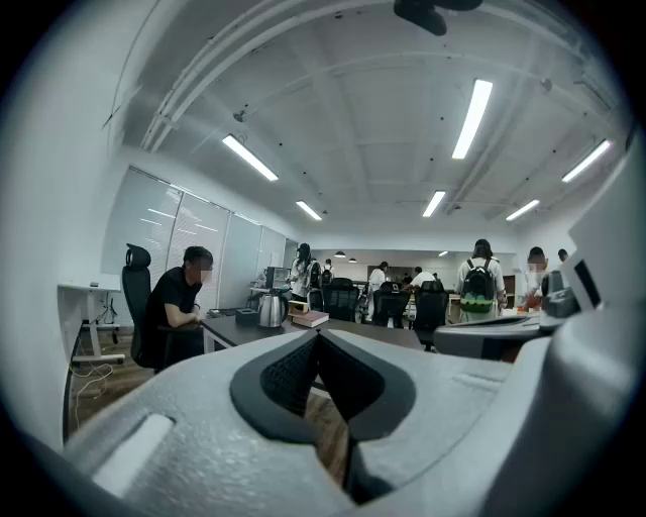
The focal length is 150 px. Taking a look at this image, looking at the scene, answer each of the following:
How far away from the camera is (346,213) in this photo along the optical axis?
209.19 inches

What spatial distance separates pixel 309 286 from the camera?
2.462m

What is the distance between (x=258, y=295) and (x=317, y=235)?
122.09 inches

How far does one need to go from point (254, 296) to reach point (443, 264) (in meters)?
5.896

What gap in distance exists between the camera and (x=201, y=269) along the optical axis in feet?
3.056

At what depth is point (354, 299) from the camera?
2052mm

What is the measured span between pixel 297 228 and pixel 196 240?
11.975ft

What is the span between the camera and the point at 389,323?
1.825 meters

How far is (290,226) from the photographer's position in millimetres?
5271

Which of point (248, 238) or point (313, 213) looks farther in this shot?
point (313, 213)

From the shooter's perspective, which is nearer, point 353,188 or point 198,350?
point 198,350

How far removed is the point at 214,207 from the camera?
2.738 metres

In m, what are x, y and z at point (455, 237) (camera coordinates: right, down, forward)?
(4.286, -0.577, 3.879)

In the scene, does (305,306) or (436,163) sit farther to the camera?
(436,163)

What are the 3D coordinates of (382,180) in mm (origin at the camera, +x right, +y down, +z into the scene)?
(1660, -2034, 3684)

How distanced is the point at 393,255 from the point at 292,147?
14.937 ft

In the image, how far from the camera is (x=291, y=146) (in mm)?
2893
